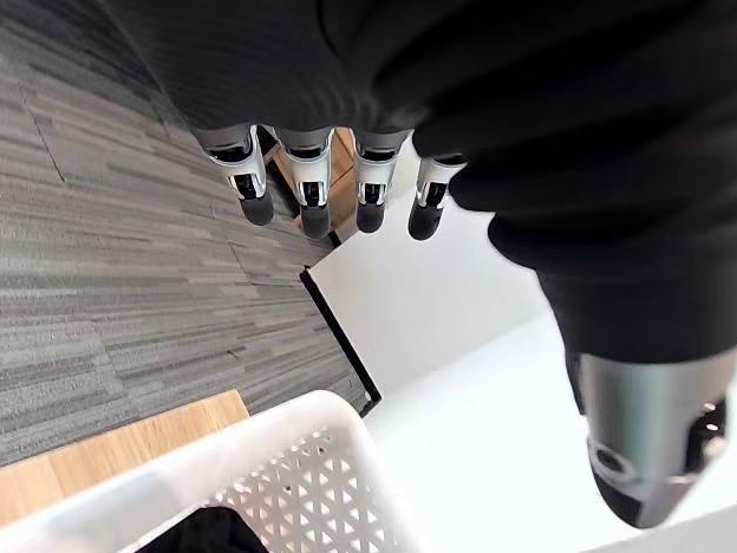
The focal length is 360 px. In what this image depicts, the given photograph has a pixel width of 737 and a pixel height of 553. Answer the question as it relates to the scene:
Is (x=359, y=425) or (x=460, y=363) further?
(x=460, y=363)

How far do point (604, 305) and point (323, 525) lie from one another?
26.4cm

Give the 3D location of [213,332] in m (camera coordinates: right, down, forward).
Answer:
(-0.437, 0.160, 1.005)

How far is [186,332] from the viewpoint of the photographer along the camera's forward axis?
36.77 inches

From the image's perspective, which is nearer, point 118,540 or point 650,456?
point 650,456

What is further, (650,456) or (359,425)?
(359,425)

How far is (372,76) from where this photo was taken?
6.7 centimetres

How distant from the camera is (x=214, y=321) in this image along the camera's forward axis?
103.3cm

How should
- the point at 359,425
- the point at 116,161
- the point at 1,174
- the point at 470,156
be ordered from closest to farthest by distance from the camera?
the point at 470,156, the point at 359,425, the point at 1,174, the point at 116,161

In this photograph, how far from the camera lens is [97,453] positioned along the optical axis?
0.238 meters

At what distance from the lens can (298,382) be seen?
117.3cm

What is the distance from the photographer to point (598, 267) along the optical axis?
5.7 centimetres

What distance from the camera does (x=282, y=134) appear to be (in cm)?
12.1

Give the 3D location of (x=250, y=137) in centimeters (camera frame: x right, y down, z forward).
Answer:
(-4.2, -5.0, 13.1)

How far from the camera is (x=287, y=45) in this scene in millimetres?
67

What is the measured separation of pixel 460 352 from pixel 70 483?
1.281 meters

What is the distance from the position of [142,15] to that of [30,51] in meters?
1.502

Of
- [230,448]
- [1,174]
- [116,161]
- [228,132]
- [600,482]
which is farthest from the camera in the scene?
[116,161]

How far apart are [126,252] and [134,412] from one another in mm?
425

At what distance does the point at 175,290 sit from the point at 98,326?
234 mm

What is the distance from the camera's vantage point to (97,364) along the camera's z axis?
2.369 feet

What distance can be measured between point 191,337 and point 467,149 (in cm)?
101.8

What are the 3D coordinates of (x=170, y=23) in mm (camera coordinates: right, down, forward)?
(-35, -45, 66)
